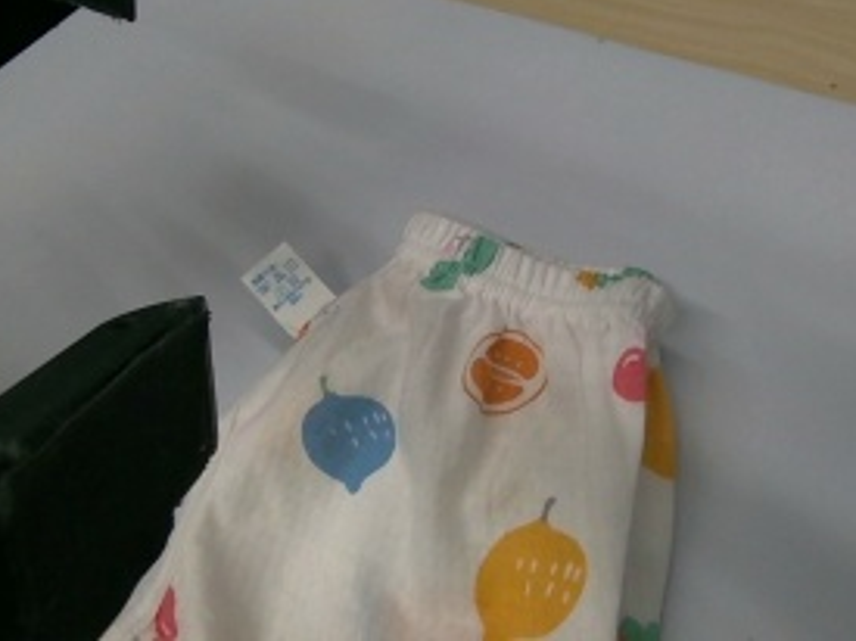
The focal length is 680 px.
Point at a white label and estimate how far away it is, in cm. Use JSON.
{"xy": [287, 281], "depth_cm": 24.4}
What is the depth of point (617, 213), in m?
0.245
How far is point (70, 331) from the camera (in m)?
0.294
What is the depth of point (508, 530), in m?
0.183
